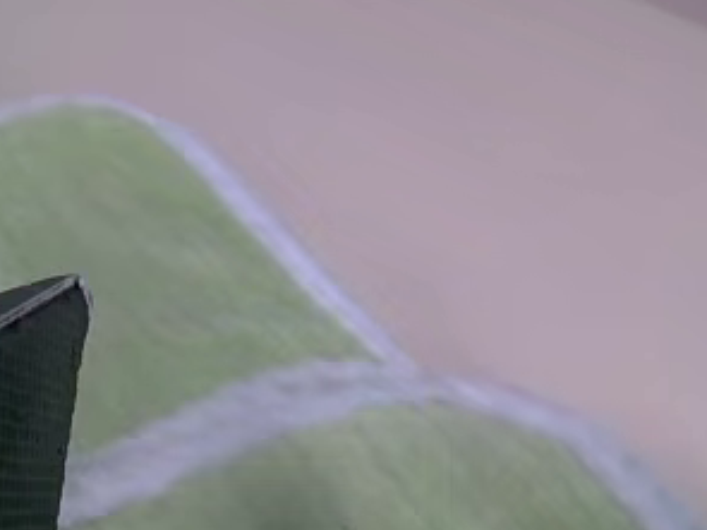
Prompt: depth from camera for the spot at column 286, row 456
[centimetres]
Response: 19.6

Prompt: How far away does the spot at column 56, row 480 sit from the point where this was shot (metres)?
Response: 0.088

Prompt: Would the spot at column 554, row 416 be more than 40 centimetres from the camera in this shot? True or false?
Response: False

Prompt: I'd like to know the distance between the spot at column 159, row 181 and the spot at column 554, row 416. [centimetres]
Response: 14.1

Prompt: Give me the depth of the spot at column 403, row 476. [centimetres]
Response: 19.4

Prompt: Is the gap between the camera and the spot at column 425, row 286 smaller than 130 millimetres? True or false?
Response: False

